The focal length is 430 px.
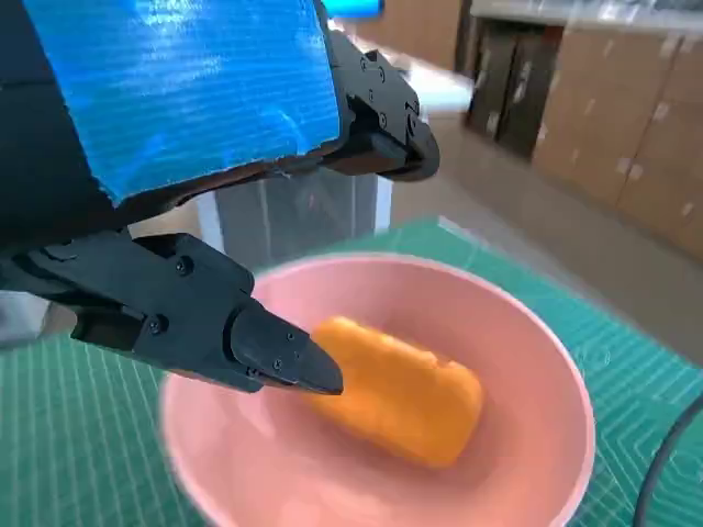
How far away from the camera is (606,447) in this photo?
0.274 meters

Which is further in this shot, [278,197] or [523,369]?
[278,197]

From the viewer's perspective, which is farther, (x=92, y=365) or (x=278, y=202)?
(x=278, y=202)

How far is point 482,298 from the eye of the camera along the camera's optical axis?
255 millimetres

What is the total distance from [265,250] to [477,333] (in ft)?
3.457

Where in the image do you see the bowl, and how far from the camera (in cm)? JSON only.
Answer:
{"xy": [556, 372], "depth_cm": 20.6}

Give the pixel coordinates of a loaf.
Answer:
(401,390)

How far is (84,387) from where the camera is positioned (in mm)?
306

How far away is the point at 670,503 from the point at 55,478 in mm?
356

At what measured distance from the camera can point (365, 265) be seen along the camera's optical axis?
0.935ft

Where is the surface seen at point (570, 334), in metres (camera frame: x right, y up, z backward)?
(0.190, -0.059, -0.368)

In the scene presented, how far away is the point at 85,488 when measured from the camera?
9.61 inches

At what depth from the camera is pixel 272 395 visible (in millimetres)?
242

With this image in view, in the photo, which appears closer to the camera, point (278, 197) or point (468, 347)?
point (468, 347)

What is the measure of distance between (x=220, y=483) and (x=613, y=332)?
34.4 cm

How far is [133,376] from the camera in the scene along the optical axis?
1.038 feet

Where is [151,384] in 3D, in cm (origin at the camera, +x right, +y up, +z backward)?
(-14.4, -8.6, -31.0)

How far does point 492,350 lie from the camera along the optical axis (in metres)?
0.247
